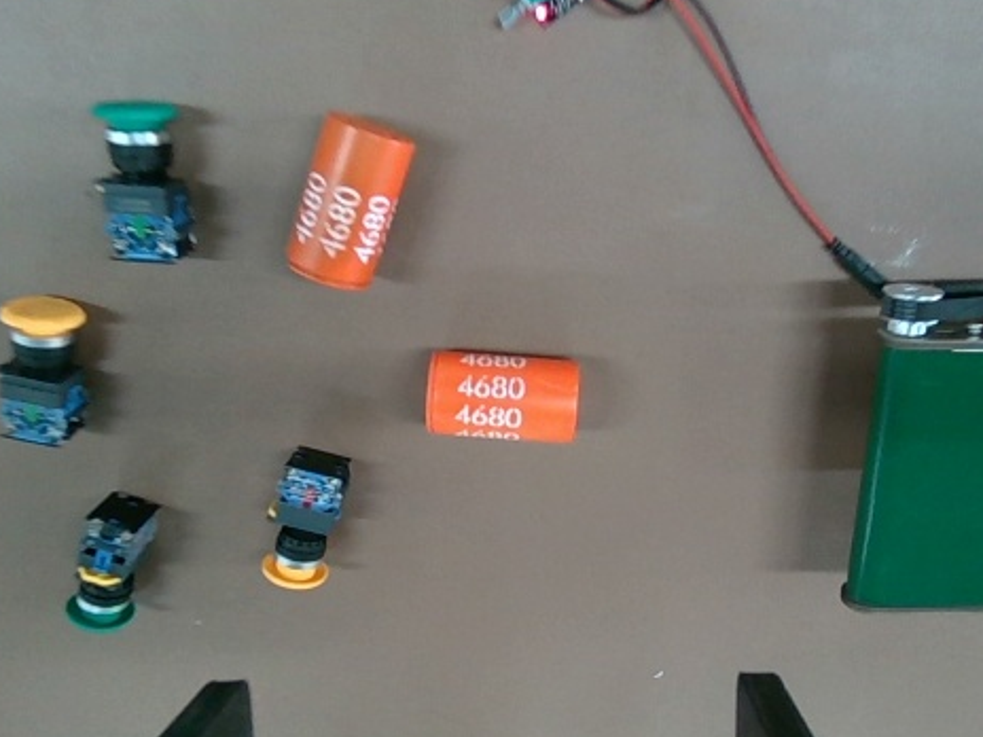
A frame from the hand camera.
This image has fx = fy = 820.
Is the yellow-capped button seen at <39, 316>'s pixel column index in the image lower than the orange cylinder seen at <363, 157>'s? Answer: yes
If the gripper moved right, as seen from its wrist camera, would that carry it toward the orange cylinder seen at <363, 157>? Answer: no
